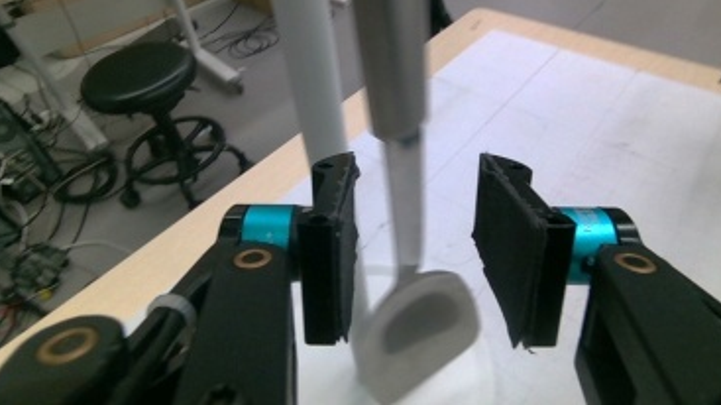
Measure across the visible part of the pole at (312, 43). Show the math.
Physical span: about 1.8 cm
Endpoints: (283, 48), (335, 40)
Span in the image = sqrt((335 - 283)^2 + (48 - 40)^2) = 53 px
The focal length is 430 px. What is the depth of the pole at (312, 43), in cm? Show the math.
Distance from the camera = focal length * physical span / span in the image = 430 * 1.8 / 53 = 14.6 cm
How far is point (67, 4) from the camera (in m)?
1.576
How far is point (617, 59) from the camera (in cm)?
70.6
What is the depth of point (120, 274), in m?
0.471
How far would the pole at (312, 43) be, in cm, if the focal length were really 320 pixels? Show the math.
Distance from the camera = focal length * physical span / span in the image = 320 * 1.8 / 53 = 10.9 cm
